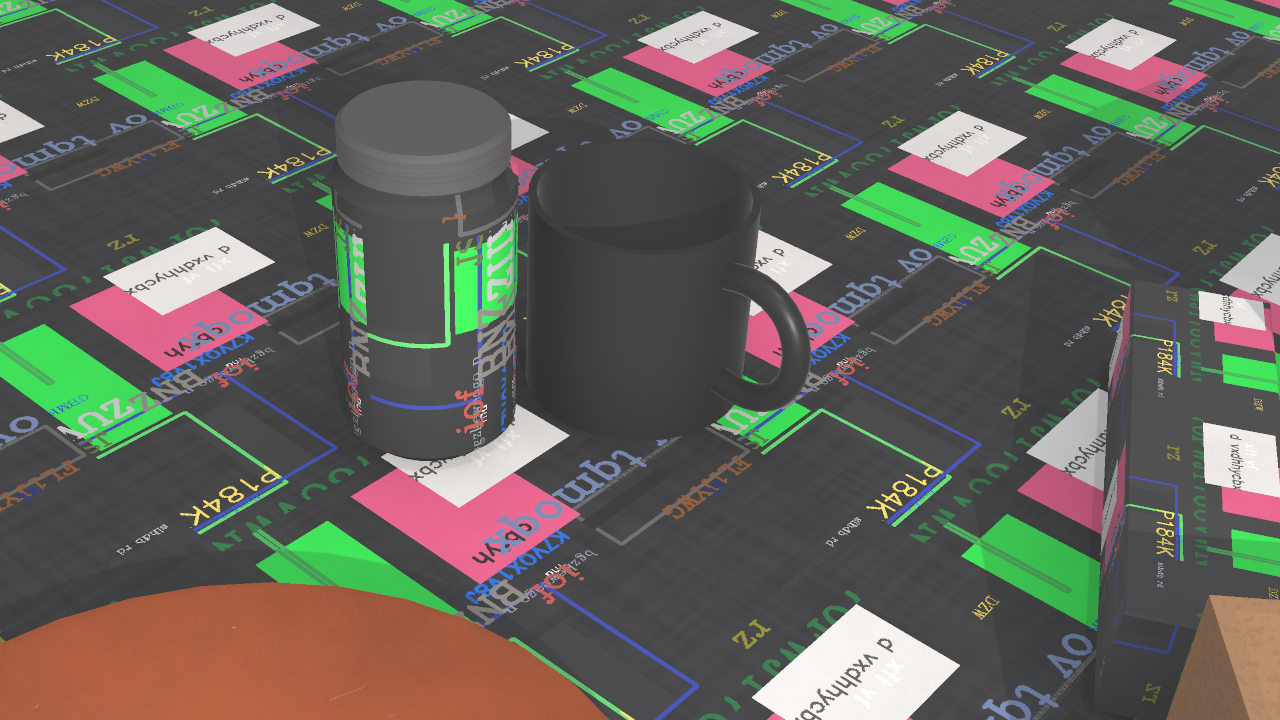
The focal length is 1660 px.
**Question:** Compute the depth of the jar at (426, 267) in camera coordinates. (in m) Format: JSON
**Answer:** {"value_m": 0.525}

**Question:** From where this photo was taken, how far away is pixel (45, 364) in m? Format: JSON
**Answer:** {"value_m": 0.612}

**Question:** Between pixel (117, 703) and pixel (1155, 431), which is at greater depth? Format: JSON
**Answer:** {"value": "pixel (1155, 431)"}

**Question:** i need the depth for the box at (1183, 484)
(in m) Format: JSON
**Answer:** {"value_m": 0.524}

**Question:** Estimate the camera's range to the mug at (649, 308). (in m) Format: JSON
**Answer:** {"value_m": 0.560}

